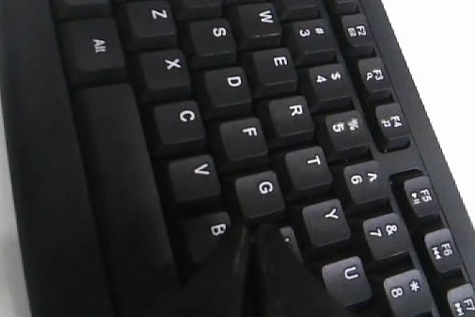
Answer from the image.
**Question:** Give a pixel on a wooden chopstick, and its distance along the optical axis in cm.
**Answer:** No wooden chopstick visible

**Question:** Robot, how far up or down in your own frame do you need to shift to line up with the keyboard at column 229, row 78? Roughly is fine.
**Answer:** 4 centimeters up

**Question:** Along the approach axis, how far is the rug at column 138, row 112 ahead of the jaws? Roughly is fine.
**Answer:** Rug not visible

